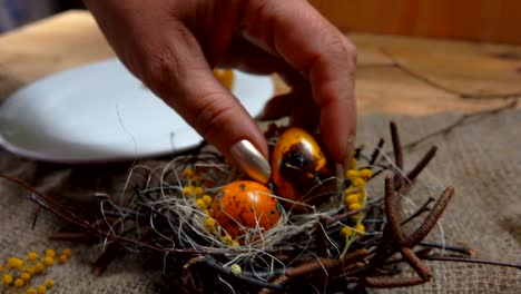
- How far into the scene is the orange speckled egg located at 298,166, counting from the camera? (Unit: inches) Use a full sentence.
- The estimated depth of the orange speckled egg located at 298,166 from the camera is 14 in.
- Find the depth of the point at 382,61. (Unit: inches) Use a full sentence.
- Seen from the camera, the point at 382,61 lies at a depth of 24 in.
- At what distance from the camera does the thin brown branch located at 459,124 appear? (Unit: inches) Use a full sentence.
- The camera is separated from the thin brown branch located at 459,124 by 19 in.
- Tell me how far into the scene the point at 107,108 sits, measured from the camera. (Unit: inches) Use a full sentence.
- Along the camera's viewing axis, the point at 107,108 is 21 in out.
